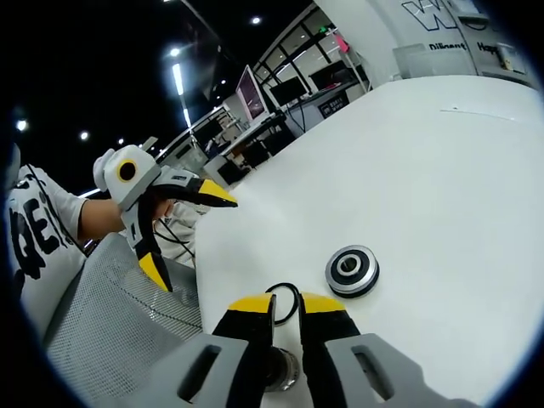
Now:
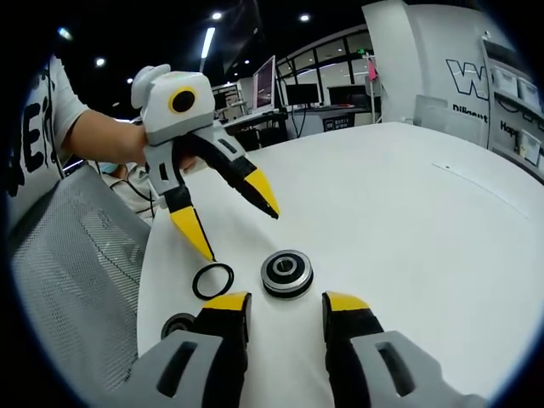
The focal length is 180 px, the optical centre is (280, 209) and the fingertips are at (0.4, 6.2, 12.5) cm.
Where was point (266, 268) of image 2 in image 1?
[330, 272]
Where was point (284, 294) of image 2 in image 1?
[356, 294]
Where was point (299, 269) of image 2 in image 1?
[364, 265]
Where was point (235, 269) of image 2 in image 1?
[297, 283]
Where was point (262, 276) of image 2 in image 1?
[328, 282]
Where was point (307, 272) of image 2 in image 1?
[373, 265]
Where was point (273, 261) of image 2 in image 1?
[335, 263]
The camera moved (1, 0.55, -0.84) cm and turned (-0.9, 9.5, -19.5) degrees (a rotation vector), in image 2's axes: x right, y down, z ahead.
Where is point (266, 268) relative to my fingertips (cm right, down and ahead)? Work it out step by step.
In image 1: (330, 272)
Lens distortion: too large to triangulate
Depth: about 14.4 cm
Right of the camera: about -1.2 cm
Down from the camera: about 4.9 cm
From the fingertips = (right, down, depth) - fingertips = (-1.2, 4.9, 14.4) - (0.4, 6.2, 12.5) = (-1.6, -1.3, 1.9) cm
Between the fingers? no
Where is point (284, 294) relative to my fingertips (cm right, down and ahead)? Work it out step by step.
In image 1: (356, 294)
Lens distortion: too large to triangulate
Depth: about 13.0 cm
Right of the camera: about 0.3 cm
Down from the camera: about 6.7 cm
From the fingertips = (right, down, depth) - fingertips = (0.3, 6.7, 13.0) - (0.4, 6.2, 12.5) = (-0.1, 0.5, 0.5) cm
Between the fingers? yes
